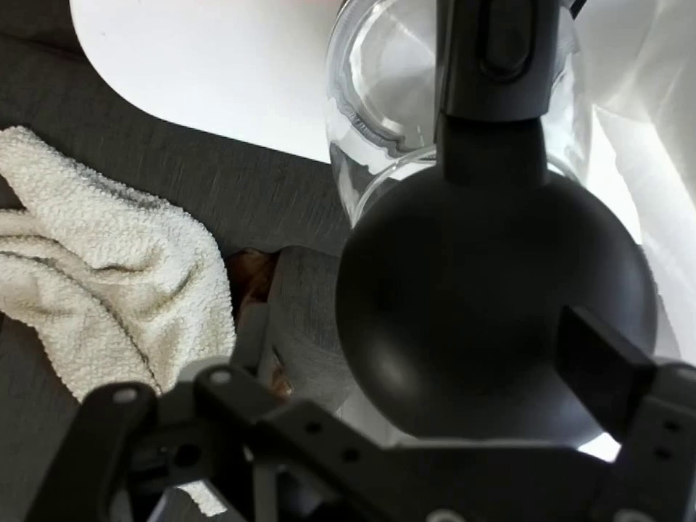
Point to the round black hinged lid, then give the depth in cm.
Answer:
(488, 291), 17.9 cm

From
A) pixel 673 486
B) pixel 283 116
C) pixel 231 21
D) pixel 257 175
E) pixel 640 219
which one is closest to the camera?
pixel 673 486

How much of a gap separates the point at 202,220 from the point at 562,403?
3.275 feet

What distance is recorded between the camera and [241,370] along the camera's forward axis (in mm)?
116

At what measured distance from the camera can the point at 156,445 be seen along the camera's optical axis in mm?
108

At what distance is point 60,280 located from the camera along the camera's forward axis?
113.7 centimetres

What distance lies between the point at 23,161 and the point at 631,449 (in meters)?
1.017

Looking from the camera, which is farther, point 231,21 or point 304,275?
point 304,275

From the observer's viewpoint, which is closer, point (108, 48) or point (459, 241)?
point (459, 241)

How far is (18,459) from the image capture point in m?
1.236

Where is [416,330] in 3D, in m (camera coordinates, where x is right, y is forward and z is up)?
(0.023, 0.183, -0.024)

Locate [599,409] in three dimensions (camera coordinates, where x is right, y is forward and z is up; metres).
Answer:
(0.065, 0.142, -0.039)

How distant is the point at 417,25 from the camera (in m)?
0.341

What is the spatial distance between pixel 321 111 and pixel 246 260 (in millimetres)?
782

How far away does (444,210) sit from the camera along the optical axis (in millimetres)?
195

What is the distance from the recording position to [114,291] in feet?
3.585

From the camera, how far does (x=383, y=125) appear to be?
390mm

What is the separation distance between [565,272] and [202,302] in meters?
1.013
